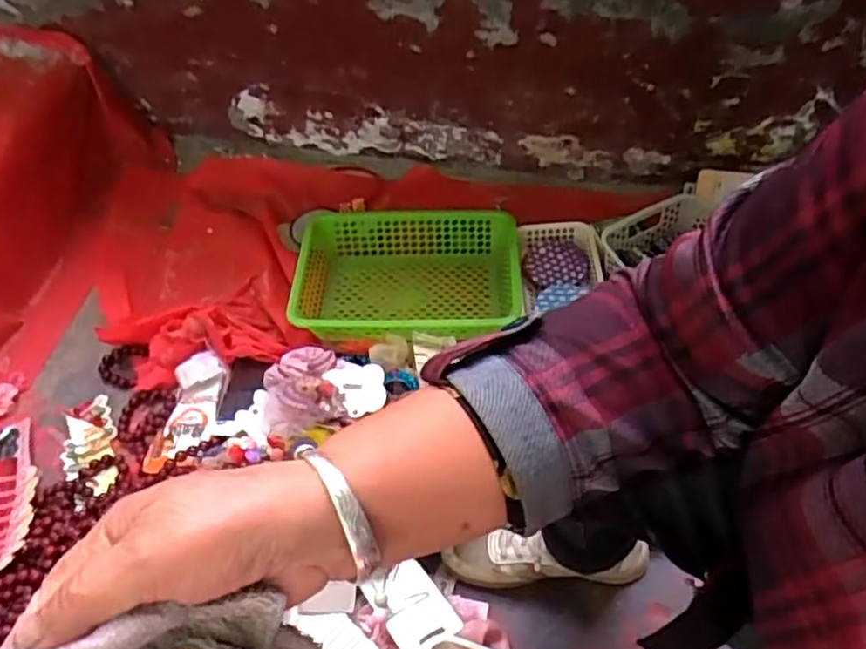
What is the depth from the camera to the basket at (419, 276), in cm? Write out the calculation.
Edges: (294, 276), (521, 276)
Real size across the view ≈ 34.4 cm
Size in the image = 521 − 294 = 227 px
Focal length ≈ 660 px
Distance = focal length × real size / size in the image = 660 × 34.4 / 227 = 100.0 cm
